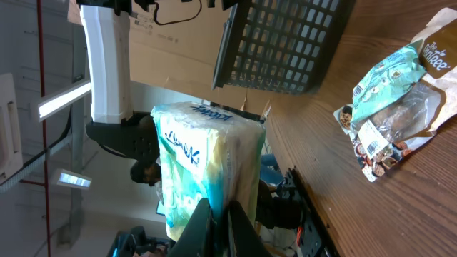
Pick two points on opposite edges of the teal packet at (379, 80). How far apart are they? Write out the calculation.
Actual size: about 6.1 cm
Endpoints: (372, 68), (394, 102)
Apparent size = sqrt((394 - 372)^2 + (102 - 68)^2) = 40 px
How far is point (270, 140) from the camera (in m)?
0.90
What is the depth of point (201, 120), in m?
0.10
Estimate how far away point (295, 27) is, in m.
0.54
